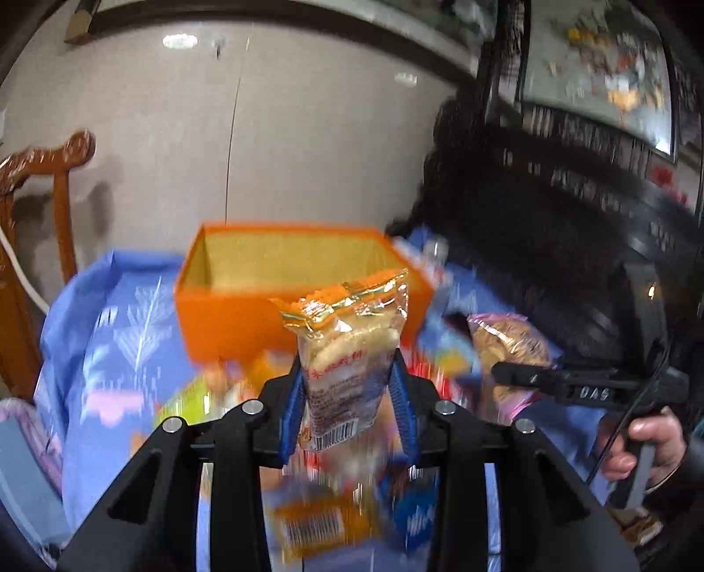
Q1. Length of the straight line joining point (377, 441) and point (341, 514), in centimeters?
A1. 8.8 cm.

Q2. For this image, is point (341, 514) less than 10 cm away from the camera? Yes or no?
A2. No.

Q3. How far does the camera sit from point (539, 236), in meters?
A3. 0.492 m.

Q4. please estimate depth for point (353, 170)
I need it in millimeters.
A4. 602 mm.

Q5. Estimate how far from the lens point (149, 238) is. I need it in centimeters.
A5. 45.8 cm.

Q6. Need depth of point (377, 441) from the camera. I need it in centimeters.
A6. 23.4 cm.

